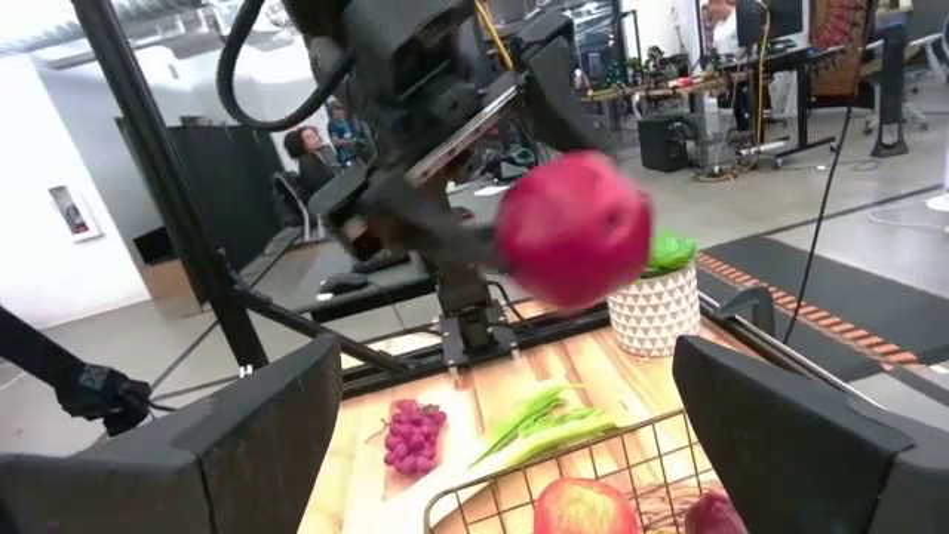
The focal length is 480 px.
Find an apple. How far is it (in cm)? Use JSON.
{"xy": [582, 505], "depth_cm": 33.3}
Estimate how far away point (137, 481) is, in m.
0.048
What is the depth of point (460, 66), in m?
0.274
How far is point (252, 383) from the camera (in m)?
0.078
